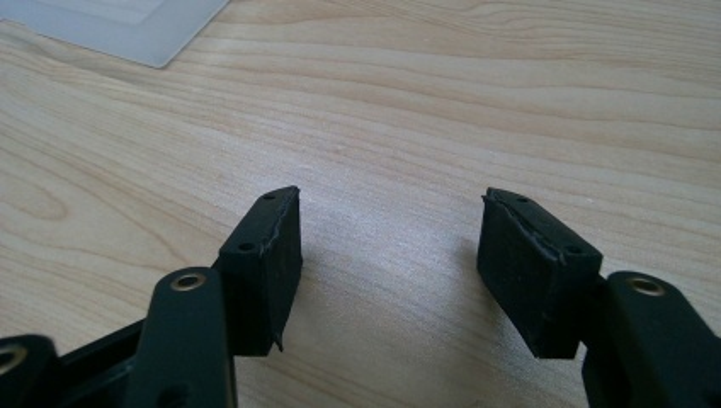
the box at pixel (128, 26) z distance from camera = 16.8 centimeters
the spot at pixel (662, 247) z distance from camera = 11.1 centimeters
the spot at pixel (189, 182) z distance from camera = 12.6 centimeters
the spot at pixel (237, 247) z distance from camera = 6.8 centimeters
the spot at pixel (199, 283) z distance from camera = 6.5 centimeters
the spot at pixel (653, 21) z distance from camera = 16.3 centimeters
